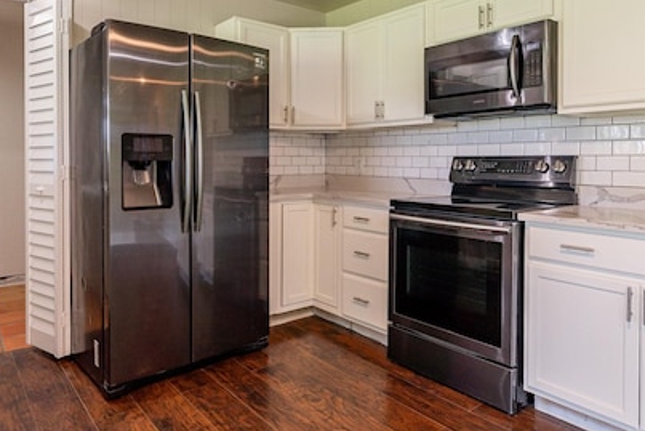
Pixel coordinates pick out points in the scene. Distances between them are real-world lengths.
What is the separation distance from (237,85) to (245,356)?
60.6 inches

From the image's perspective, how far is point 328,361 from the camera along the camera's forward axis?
2.86 meters

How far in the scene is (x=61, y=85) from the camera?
2730 mm

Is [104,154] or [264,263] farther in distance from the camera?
[264,263]

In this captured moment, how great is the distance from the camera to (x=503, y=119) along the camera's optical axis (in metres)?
2.88

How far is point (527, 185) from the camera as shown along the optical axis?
270cm

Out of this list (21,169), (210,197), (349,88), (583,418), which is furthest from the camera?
(21,169)

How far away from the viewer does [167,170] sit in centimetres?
250

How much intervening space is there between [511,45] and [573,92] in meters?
0.38

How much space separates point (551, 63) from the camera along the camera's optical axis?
7.62ft

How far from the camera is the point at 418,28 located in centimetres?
292

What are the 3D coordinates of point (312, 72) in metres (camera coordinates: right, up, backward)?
(-0.07, 1.02, -3.45)

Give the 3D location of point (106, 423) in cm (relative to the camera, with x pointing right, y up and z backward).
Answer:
(-93, -88, -220)

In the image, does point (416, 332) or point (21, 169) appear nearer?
point (416, 332)

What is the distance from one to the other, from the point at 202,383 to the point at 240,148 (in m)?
1.24

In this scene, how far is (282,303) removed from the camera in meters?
3.39

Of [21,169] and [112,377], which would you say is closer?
[112,377]

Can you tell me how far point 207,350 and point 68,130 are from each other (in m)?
1.46

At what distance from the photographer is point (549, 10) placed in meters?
2.32

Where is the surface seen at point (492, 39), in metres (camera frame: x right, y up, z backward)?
(0.87, 0.91, -2.49)

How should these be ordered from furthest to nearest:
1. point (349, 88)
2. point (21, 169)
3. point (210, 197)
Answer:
point (21, 169), point (349, 88), point (210, 197)

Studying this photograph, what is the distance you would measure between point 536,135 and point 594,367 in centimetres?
125

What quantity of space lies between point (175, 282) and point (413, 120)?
1.69 m
